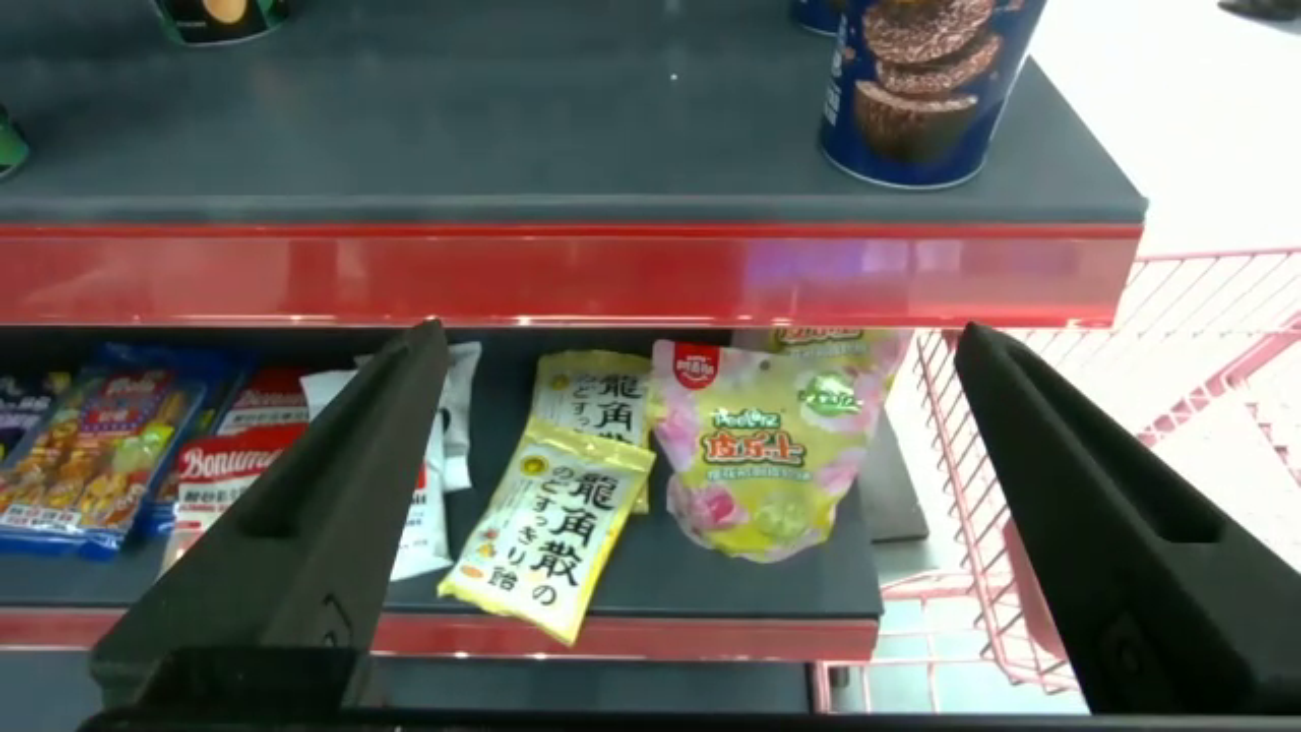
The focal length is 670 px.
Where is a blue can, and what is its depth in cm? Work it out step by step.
Position in the image: (925, 82)
Edge pixels: (832, 67), (1007, 101)
Span in pixels = √((1007 − 832)² + (101 − 67)²) = 178 px
True span ≈ 6.0 cm
Distance = focal length × true span / span in pixels = 670 × 6.0 / 178 = 22.6 cm
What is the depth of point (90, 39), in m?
0.368
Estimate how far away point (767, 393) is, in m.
0.503
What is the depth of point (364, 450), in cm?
9.0
